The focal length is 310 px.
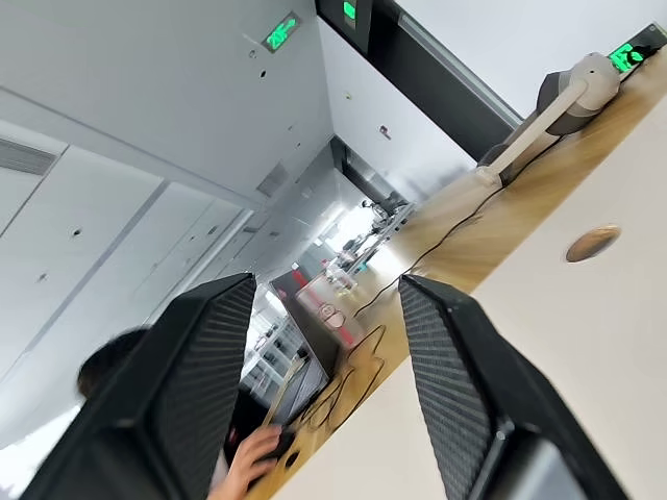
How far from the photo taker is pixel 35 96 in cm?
151.1

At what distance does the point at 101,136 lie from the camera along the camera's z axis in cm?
196.2

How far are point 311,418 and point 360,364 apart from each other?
0.135 metres

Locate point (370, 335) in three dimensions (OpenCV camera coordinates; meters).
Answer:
(0.079, 0.152, 0.691)

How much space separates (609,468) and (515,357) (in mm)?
21

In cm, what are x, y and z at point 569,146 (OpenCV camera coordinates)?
(40.9, -20.9, 54.8)

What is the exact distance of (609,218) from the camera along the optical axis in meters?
0.298

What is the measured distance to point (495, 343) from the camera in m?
0.063

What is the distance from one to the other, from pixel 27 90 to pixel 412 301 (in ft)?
7.203

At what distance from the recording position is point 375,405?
1.349 ft

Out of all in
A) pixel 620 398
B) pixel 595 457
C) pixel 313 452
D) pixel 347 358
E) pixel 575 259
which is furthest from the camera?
pixel 347 358

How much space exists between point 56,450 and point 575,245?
38.7 centimetres

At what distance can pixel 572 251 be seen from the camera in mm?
307

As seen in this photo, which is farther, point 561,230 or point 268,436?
point 268,436

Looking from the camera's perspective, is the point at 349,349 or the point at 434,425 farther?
the point at 349,349

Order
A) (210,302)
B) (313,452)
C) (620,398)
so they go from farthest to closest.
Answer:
(313,452) > (620,398) > (210,302)

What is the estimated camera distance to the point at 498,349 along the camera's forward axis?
2.42 inches

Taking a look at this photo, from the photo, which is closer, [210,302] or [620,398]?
[210,302]

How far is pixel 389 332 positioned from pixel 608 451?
0.444 metres

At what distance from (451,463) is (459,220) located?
81.5 cm

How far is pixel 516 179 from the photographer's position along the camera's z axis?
25.95 inches

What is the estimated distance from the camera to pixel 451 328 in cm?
6.7

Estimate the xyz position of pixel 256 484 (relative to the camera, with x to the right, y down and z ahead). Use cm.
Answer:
(-13.8, 39.1, 56.6)
